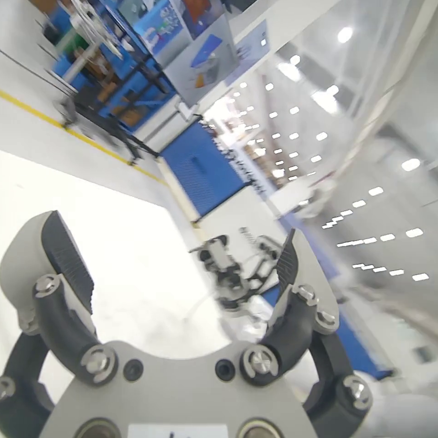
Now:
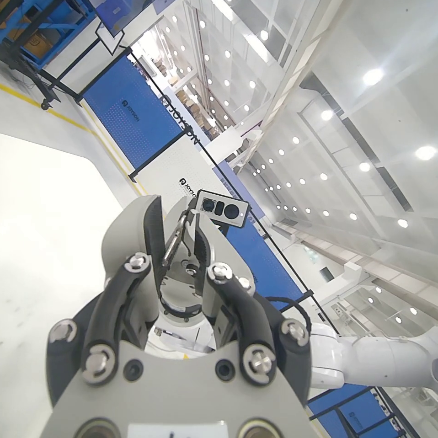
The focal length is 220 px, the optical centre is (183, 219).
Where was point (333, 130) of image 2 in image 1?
[420, 181]
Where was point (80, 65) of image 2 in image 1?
[161, 130]
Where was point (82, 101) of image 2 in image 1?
[160, 158]
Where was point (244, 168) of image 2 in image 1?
[314, 220]
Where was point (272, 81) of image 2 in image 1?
[343, 132]
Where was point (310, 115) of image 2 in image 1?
[390, 166]
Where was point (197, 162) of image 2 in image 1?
[261, 212]
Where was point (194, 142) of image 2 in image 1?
[258, 192]
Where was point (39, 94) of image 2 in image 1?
[127, 154]
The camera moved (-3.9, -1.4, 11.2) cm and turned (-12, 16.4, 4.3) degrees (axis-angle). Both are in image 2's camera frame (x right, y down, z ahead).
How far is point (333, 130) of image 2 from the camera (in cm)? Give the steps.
Same point in image 1: (420, 181)
Lens distortion: too large to triangulate
Estimated depth ≈ 396.9 cm
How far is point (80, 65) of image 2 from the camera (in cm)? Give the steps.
Same point in image 1: (161, 130)
Lens distortion: too large to triangulate
Estimated depth ≈ 270.8 cm
